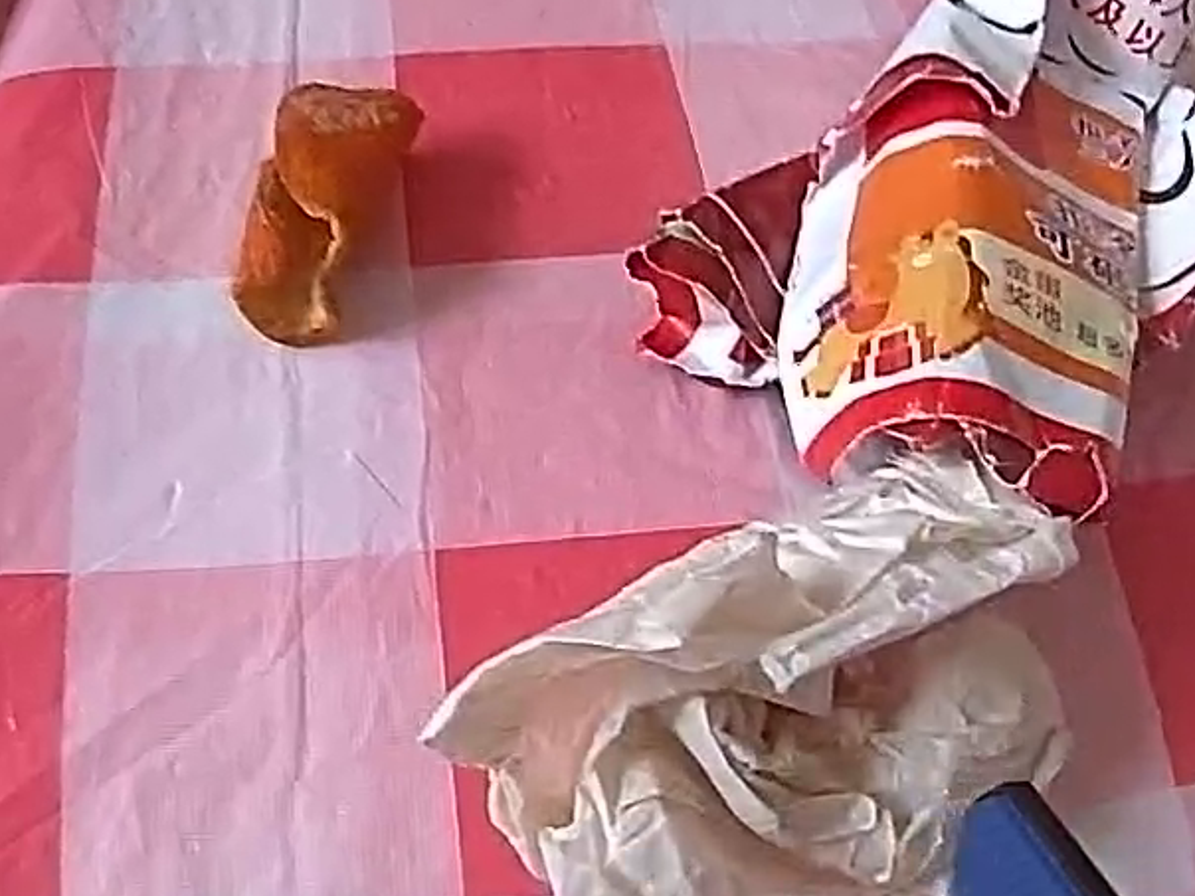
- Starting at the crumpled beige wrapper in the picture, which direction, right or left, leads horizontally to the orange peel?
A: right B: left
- B
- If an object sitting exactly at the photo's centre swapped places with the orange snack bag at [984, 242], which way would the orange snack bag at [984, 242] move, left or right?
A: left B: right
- A
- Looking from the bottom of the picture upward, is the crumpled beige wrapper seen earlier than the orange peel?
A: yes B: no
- A
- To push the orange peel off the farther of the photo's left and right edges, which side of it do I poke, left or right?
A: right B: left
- B
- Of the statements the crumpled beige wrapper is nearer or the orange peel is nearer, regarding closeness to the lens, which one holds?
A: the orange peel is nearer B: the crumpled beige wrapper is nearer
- B
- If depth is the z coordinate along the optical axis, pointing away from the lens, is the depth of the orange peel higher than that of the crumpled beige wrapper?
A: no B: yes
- B
